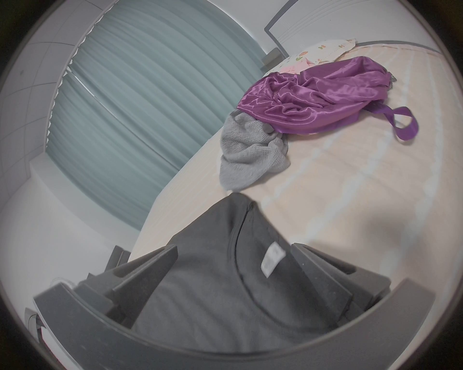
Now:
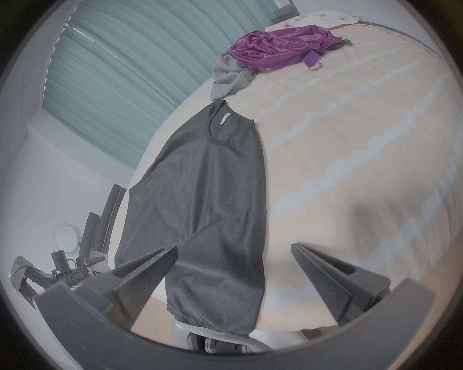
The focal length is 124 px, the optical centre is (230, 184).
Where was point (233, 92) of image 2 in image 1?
[262, 180]
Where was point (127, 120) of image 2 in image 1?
[128, 181]
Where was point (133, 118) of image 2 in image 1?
[134, 180]
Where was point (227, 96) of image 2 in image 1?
[251, 187]
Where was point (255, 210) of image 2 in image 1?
out of view
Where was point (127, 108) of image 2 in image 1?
[128, 170]
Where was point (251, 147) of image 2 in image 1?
out of view
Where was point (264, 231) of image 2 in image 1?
out of view
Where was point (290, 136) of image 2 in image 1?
out of view
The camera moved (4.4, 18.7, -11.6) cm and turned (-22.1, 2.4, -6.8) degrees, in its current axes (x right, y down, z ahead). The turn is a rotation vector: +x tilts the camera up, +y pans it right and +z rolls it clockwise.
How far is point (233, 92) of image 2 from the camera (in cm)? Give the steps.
Match in image 1: (262, 180)
Lens distortion: too large to triangulate
Depth ≈ 31.6 cm
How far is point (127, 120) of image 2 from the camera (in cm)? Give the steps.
Match in image 1: (128, 181)
Lens distortion: too large to triangulate
Depth ≈ 133.3 cm
